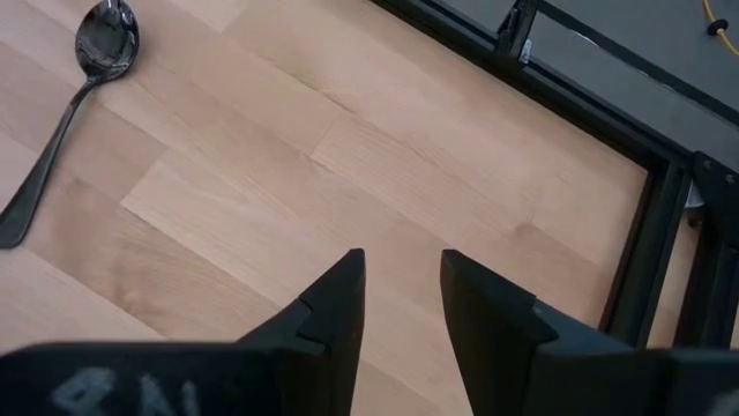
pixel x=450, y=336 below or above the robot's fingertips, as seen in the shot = below
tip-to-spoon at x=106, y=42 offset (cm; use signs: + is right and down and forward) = (-18.4, -7.3, +17.3)
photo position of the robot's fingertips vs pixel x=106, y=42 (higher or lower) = lower
